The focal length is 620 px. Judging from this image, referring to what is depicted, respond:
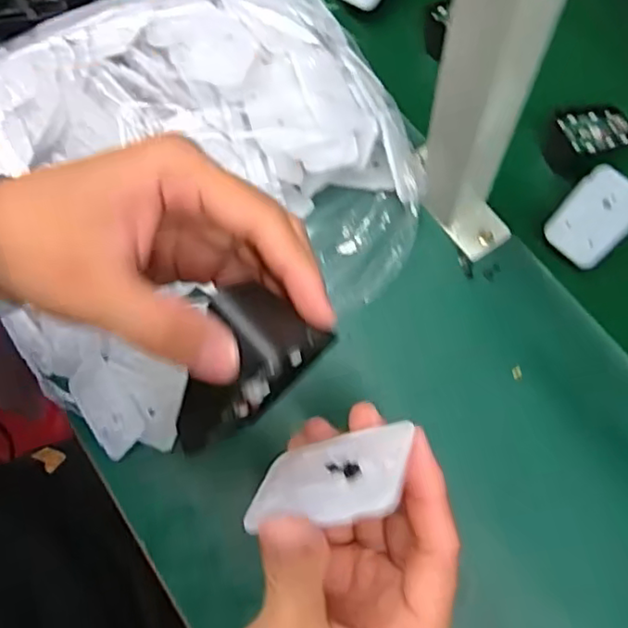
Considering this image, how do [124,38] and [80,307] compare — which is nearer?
[80,307]

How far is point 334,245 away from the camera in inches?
18.71

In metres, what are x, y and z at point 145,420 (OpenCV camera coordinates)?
(-0.115, 0.074, 0.435)

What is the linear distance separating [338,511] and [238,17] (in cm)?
38.3

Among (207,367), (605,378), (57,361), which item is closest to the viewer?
(207,367)

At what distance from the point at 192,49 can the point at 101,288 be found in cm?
29.9

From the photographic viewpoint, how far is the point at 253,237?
0.227 m

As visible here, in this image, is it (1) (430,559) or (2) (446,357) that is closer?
(1) (430,559)

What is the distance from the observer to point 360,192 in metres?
0.482

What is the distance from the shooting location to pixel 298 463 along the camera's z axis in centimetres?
24.8

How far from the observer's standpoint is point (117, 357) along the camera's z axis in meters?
0.438

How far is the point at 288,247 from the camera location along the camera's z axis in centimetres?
22.6

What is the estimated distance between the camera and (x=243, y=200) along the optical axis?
23.0 centimetres

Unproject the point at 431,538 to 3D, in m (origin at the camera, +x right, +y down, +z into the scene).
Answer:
(0.044, 0.084, 0.232)

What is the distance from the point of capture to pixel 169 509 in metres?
0.424

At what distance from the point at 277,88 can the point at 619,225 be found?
26.6cm

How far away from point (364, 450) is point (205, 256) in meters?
0.108

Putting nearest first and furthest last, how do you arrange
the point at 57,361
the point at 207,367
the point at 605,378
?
the point at 207,367 < the point at 605,378 < the point at 57,361

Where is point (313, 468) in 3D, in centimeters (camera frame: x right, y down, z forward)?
(0.0, 5.9, 24.1)

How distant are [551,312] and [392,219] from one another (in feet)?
0.449

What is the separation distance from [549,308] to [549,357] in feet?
0.118

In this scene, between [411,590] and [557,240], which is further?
[557,240]

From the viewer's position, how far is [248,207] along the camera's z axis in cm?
22.9
